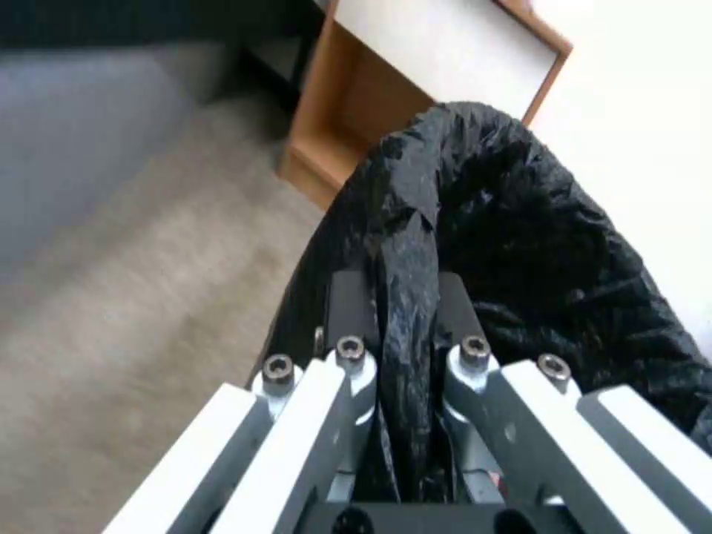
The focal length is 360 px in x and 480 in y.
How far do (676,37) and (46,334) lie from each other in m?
1.201

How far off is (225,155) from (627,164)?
967 mm

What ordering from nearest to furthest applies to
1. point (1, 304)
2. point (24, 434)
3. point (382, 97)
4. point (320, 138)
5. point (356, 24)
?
point (24, 434), point (1, 304), point (356, 24), point (320, 138), point (382, 97)

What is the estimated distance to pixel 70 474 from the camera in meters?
0.323

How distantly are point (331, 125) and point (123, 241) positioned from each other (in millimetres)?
598

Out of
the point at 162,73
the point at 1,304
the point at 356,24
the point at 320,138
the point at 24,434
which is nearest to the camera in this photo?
the point at 24,434

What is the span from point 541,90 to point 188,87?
24.86 inches

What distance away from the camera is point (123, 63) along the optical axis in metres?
0.418

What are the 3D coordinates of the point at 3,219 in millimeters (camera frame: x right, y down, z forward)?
(-331, -33, 336)

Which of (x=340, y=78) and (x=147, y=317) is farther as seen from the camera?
(x=340, y=78)

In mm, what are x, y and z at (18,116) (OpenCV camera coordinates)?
(-294, -97, 311)

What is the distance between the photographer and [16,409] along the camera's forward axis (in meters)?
0.333

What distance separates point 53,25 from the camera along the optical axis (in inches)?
12.77

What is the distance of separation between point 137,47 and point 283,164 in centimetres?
39.4

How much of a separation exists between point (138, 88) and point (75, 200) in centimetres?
13.3

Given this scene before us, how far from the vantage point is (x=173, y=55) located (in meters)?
0.535

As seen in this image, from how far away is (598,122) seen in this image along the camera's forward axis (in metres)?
0.889

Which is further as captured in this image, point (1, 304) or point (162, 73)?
point (162, 73)

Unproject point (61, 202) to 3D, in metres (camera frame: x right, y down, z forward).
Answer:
(-0.343, -0.055, 0.417)

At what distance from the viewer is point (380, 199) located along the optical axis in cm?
12.5

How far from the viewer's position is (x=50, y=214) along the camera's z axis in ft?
1.340

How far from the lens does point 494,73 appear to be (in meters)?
0.628

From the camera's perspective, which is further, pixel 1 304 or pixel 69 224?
pixel 69 224
